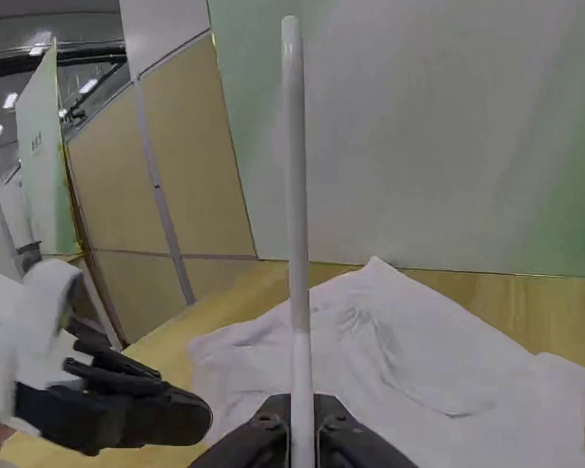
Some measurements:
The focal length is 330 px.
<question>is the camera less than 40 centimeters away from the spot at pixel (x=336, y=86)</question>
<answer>no</answer>
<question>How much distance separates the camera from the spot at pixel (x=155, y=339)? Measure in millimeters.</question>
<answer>620 millimeters</answer>
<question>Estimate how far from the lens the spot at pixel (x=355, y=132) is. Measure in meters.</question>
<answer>0.663 meters</answer>
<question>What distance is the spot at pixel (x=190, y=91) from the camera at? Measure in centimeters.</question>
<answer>88.7 centimeters</answer>
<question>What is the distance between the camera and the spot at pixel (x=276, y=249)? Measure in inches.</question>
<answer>34.8 inches</answer>
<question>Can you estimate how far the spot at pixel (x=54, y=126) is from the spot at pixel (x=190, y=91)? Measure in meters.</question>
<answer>1.403 meters</answer>
